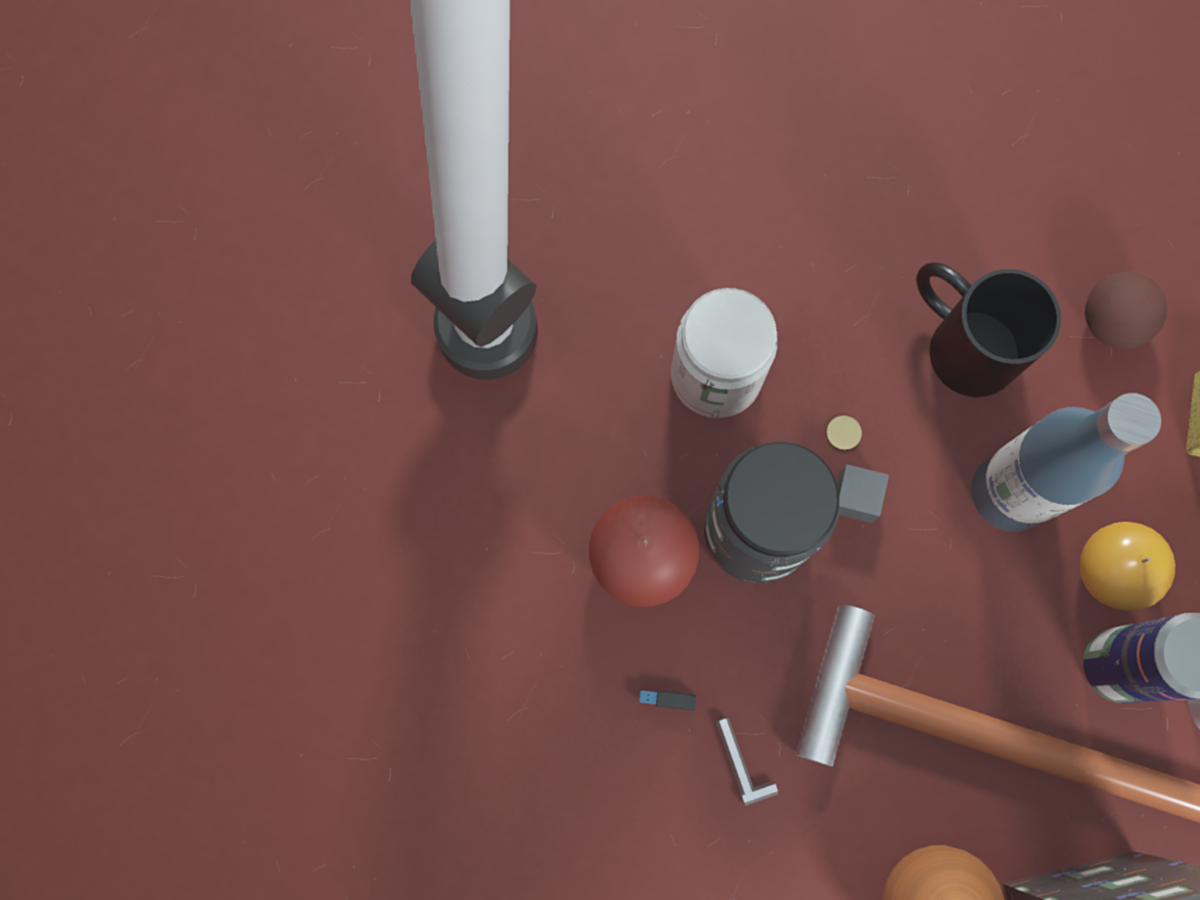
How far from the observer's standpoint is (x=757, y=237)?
1.013m

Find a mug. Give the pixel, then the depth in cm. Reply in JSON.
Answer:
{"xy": [995, 321], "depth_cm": 99.3}

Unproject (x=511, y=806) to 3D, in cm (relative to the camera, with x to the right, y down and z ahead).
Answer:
(-6.2, 25.2, 92.5)

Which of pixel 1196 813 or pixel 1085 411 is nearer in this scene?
pixel 1085 411

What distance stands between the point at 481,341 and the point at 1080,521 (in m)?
0.459

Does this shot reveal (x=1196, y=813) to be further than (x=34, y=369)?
No

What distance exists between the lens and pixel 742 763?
92.3 centimetres

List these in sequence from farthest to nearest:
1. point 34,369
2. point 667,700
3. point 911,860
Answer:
point 34,369 → point 667,700 → point 911,860

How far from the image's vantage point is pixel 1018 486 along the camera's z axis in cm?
87.0

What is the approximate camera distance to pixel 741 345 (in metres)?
0.881

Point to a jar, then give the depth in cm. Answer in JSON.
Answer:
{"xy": [723, 352], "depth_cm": 88.0}

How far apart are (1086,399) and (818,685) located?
0.300 meters

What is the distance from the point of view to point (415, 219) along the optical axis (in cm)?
101.8

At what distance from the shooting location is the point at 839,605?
0.938 meters

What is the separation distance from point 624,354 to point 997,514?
29.6 cm

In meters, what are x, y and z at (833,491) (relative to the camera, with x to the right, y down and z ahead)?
(0.147, 0.026, 0.825)

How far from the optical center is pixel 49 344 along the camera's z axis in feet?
3.274

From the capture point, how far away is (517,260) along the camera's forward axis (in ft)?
3.314

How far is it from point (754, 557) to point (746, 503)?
38mm
